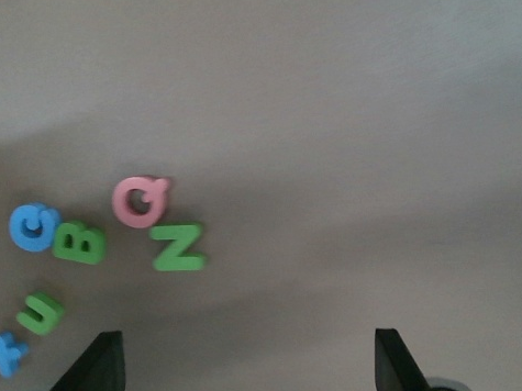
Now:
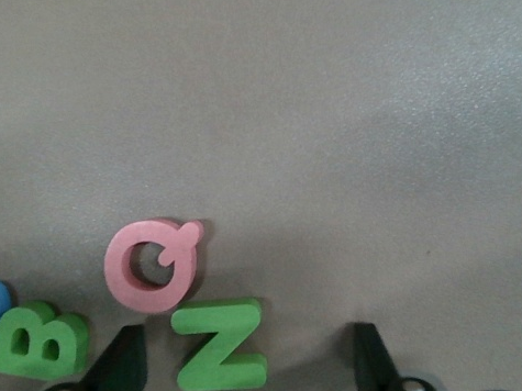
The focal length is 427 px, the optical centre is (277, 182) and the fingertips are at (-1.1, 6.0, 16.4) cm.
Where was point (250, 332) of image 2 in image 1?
[194, 240]
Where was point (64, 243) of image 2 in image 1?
[91, 187]
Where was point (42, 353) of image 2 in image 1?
[80, 247]
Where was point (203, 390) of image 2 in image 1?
[166, 270]
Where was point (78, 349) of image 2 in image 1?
[100, 248]
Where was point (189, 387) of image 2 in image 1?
[159, 267]
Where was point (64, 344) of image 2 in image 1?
[92, 243]
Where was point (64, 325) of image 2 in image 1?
[91, 233]
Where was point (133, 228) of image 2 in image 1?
[128, 181]
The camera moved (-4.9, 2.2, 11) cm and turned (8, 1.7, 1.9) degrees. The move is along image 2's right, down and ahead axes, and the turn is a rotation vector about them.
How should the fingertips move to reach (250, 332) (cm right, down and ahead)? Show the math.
Match in image 1: (194, 240)
Lens distortion: small
Corrected for the turn = (194, 240) rotated by (-8, -1.7, -1.9) degrees = (181, 306)
Disparity in x = 181 - 250 = -69 px
Pixels from centre = 181 - 277 = -96 px
Depth = (focal length · move right - pixels from centre · move ahead) / disparity = (427 · (-4.9) - (-96) · 11) / (-69) = (-2092.3 - (-1056)) / (-69) = -1036.3 / (-69) = 15.0 cm
Right of the camera = (x - centre x) · depth / focal length = (250 - 277) · 15.0 / 427 = -0.9 cm
Down from the camera = (y - centre y) · depth / focal length = (332 - 182) · 15.0 / 427 = 5.3 cm
Offset = (right, down, depth) - fingertips = (-0.9, 5.3, 15.0) - (-1.1, 6.0, 16.4) = (0.2, -0.7, -1.4) cm
Between the fingers? yes
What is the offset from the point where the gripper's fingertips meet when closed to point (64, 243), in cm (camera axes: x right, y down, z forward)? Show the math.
Match in image 1: (91, 187)
Lens distortion: small, but the point shifts too little to triangulate reliably
Depth ≈ 15.7 cm
Right of the camera = (x - centre x) · depth / focal length = (64 - 277) · 15.7 / 427 = -7.8 cm
Down from the camera = (y - centre y) · depth / focal length = (243 - 182) · 15.7 / 427 = 2.2 cm
Offset = (right, down, depth) - fingertips = (-7.8, 2.2, 15.7) - (-1.1, 6.0, 16.4) = (-6.7, -3.8, -0.7) cm
Between the fingers? no
